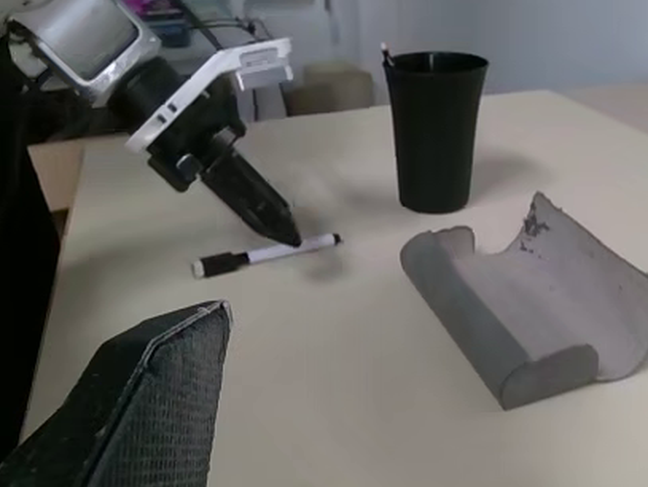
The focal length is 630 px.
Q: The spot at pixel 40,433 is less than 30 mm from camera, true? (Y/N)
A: N
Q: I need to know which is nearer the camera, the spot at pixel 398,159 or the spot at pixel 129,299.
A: The spot at pixel 129,299, by the look of it.
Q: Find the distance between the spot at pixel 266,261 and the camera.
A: 450 mm, roughly.
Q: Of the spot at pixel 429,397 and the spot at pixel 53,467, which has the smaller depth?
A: It looks like the spot at pixel 53,467 is nearer.
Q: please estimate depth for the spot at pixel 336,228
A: Looks like 490 mm.
